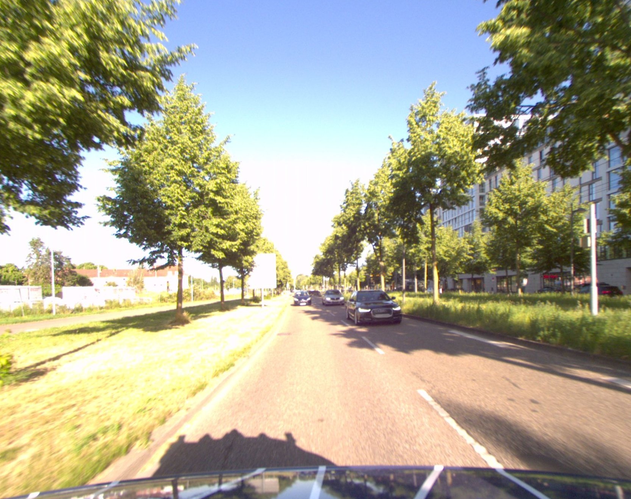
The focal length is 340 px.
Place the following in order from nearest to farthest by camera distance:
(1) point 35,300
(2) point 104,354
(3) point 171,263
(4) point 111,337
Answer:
(2) point 104,354 < (4) point 111,337 < (3) point 171,263 < (1) point 35,300

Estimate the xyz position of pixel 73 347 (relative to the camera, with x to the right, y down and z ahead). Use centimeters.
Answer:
(-765, 311, 1075)

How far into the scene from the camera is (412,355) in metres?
7.93

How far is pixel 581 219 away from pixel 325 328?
34786 mm

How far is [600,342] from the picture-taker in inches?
242

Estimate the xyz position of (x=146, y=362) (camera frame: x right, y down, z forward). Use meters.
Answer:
(-4.08, 2.74, 8.17)

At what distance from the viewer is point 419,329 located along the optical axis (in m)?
12.3

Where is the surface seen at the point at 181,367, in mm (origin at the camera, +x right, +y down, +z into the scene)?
(-2860, 2531, 7167)

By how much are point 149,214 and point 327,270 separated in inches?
2027

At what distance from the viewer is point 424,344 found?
30.5 feet

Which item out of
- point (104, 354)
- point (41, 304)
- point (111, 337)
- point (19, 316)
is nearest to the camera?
point (104, 354)

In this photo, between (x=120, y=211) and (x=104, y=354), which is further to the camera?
(x=120, y=211)

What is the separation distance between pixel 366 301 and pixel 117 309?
23.6m

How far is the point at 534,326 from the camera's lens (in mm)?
7841

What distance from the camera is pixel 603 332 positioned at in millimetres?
6121

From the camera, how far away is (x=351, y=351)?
8738 mm

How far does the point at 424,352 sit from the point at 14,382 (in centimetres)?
822

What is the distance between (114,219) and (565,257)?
44.3 meters

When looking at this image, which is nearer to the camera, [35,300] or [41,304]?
[41,304]

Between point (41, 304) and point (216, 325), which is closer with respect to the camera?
point (216, 325)

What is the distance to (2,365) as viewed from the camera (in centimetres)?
540

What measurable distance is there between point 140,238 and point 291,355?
963 cm

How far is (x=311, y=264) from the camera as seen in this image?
7544 cm
